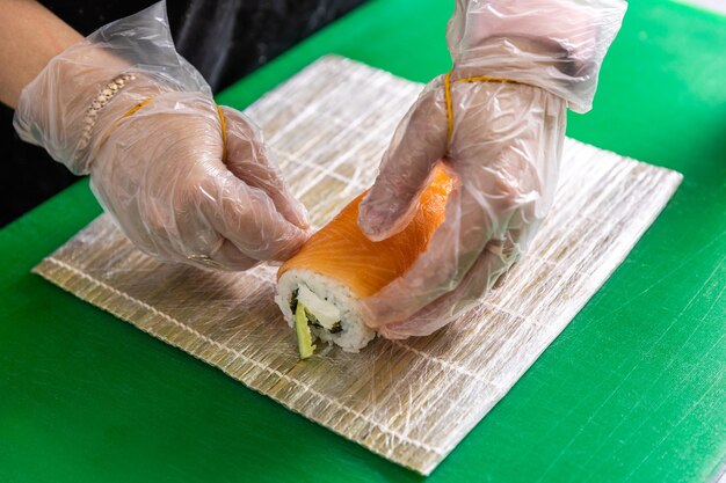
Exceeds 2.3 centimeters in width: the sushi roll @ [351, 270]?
Yes
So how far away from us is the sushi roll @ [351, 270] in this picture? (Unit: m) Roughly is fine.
The depth is 0.69 meters.
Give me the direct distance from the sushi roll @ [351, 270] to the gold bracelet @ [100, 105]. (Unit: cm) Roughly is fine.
Looks like 16 centimeters.
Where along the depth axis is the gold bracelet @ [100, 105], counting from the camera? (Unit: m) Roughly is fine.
It's about 0.73 meters away.
